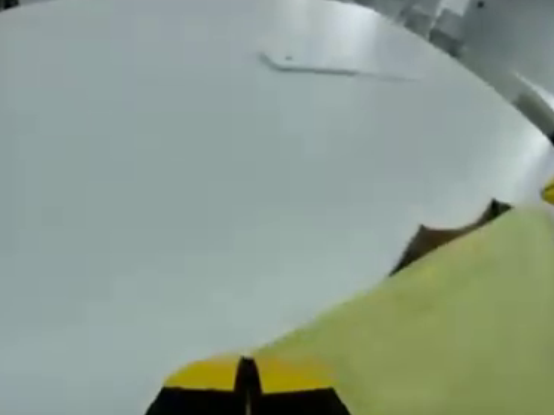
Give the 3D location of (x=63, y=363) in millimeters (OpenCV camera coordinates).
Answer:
(-88, 65, 98)

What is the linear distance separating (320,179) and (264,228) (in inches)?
2.47

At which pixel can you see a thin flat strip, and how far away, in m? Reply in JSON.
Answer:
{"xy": [329, 64], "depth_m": 0.378}

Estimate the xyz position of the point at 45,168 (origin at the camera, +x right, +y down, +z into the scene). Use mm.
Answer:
(-150, -28, 165)

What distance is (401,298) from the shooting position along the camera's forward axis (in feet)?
0.514

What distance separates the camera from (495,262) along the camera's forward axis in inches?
7.75

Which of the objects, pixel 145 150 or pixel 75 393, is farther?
pixel 145 150

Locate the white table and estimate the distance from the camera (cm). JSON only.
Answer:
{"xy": [84, 171], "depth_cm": 17.1}

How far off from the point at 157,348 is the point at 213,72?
267mm

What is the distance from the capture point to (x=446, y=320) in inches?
5.95

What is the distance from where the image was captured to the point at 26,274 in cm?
11.8

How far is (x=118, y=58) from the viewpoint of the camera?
0.288 meters

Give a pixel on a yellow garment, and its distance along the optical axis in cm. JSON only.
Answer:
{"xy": [471, 350], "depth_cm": 13.9}

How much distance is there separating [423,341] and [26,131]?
30.3cm

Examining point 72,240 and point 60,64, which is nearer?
point 72,240

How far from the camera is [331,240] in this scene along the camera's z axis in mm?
180

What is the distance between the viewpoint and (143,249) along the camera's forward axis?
0.147 m

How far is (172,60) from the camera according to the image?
0.301m

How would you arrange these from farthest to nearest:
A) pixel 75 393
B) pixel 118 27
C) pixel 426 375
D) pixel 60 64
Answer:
1. pixel 118 27
2. pixel 60 64
3. pixel 426 375
4. pixel 75 393

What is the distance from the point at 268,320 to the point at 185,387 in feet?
0.202
